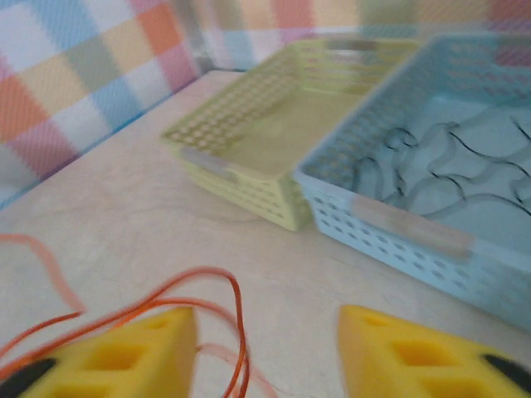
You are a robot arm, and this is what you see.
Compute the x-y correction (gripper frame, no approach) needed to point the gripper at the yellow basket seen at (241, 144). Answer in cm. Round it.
Go 3cm left and 7cm down.
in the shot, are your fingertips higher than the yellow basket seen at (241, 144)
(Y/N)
N.
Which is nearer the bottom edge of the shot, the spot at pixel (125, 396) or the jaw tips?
The spot at pixel (125, 396) is closer to the bottom edge than the jaw tips.
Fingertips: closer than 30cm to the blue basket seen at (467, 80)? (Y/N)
N
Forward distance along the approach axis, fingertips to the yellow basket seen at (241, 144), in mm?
The yellow basket seen at (241, 144) is 408mm ahead.
